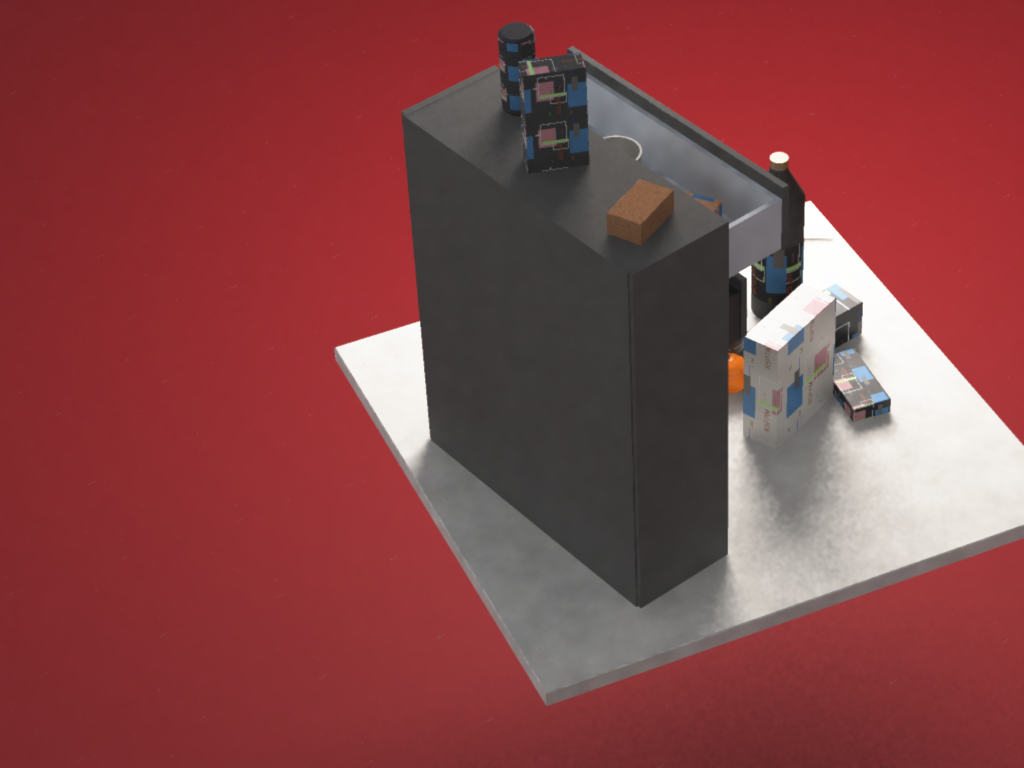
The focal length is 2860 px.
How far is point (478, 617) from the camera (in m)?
5.33
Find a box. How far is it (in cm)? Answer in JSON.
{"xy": [640, 212], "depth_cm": 394.2}
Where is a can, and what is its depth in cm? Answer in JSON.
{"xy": [510, 54], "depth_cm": 411.9}
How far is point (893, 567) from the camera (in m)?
4.36
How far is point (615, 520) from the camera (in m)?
4.25
